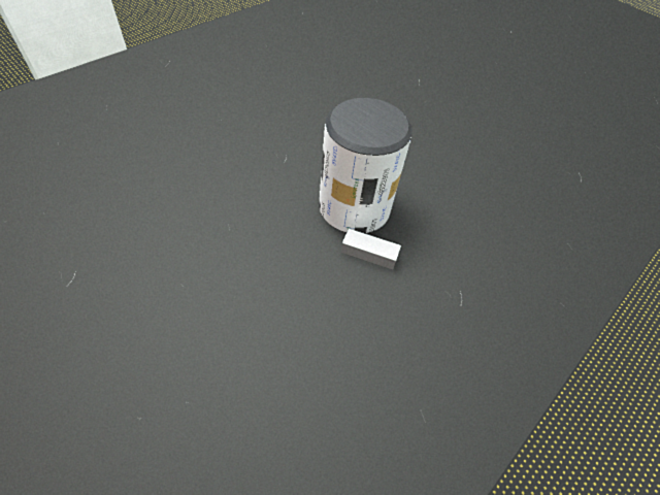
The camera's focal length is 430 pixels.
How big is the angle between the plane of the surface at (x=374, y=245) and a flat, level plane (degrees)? 1
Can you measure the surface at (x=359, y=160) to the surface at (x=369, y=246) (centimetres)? 8.8
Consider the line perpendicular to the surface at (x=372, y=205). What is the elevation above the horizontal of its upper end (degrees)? 0
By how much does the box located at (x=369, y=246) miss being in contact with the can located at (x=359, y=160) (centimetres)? 0.4
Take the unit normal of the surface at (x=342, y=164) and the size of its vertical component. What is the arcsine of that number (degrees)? 0
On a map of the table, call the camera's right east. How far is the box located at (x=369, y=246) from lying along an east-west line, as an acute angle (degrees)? 20
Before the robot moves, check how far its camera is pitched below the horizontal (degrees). 53
